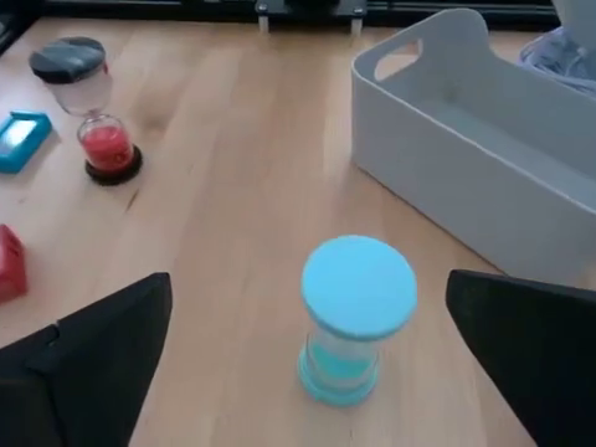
Report the depth value at pixel (164, 145). Roughly is fine. Tell me briefly.

Pixel (164, 145) sits about 35 cm away.

Tell me how far it is between the teal hourglass at (355, 316) and pixel (118, 132). Roughly is fine. Tell me briefly.

Somewhere around 24 cm.

How far from the camera would you say the teal hourglass at (355, 316) is? Roughly is fine. Tell me briefly.

Roughly 15 cm.

